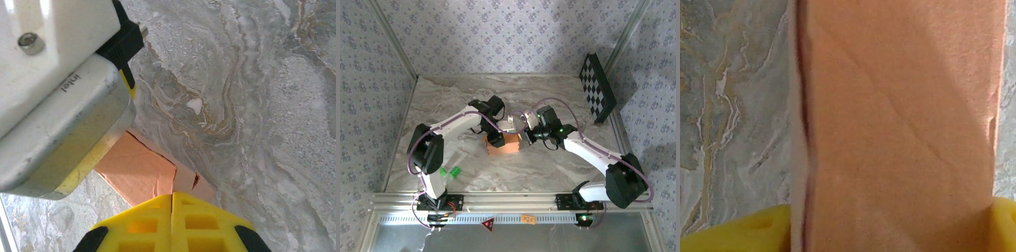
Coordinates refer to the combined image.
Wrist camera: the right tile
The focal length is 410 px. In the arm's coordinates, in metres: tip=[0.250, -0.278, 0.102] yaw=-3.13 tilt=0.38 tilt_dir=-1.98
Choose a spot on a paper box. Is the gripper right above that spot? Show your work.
Paper box: at (904, 32)
Going straight down, the gripper lands at: (887, 226)
Error right in the image ≈ 0.001 m
Error up in the image ≈ 0.045 m
Image right, in the arm's axes = (cos(yaw), sin(yaw)) = (cos(-3.13), sin(-3.13)) = (-1.000, -0.012)
Image up, in the arm's axes = (-sin(yaw), cos(yaw)) = (0.012, -1.000)
Move = error right × image right + error up × image up = 0.001 × (-1.000, -0.012) + 0.045 × (0.012, -1.000) = (0.000, -0.045) m
Target = tip + move = (0.250, -0.278) + (0.000, -0.045) = (0.250, -0.323) m
Length of the move = √(0.000² + (-0.045)²) = 0.045 m
Lined up (within 0.02 m)? 0.045 ≥ 0.02, so no
